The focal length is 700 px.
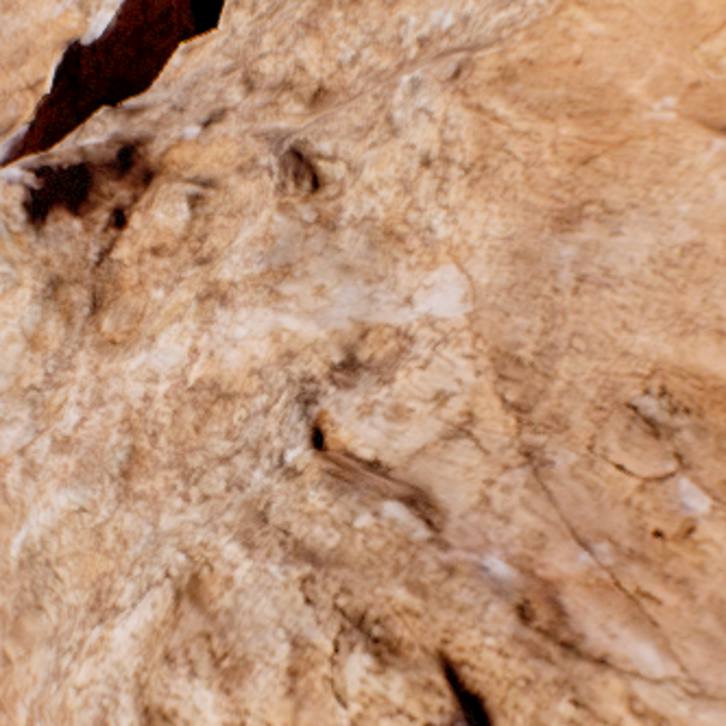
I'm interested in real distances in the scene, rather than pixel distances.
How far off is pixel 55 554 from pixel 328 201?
445 inches

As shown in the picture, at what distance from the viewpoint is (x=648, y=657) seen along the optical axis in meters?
10.3

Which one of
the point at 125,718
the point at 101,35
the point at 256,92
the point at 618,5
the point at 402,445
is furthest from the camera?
the point at 101,35

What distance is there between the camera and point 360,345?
15209 mm

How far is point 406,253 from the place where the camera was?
16267 mm

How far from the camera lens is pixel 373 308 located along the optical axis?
51.6 feet

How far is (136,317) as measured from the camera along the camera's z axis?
2002 cm

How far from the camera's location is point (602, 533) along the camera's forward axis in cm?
1189

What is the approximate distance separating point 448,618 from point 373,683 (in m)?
1.54

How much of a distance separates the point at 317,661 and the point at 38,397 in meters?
13.1

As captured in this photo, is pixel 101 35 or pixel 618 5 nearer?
pixel 618 5

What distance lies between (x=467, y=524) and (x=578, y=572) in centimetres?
186

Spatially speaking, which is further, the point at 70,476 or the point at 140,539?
the point at 70,476

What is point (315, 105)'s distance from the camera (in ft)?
74.8

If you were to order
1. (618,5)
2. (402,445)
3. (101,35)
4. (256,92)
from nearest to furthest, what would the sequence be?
(402,445), (618,5), (256,92), (101,35)

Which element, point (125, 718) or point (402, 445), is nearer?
point (125, 718)

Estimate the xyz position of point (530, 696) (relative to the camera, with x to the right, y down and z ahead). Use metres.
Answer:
(2.42, 4.93, 10.20)

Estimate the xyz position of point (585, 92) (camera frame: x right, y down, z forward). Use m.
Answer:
(4.49, -5.53, 15.91)

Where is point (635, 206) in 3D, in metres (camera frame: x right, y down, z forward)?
(5.16, -2.95, 14.72)

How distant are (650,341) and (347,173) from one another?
9029mm

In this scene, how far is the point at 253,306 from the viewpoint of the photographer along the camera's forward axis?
663 inches

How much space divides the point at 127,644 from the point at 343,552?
14.6ft

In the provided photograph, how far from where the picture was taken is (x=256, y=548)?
481 inches
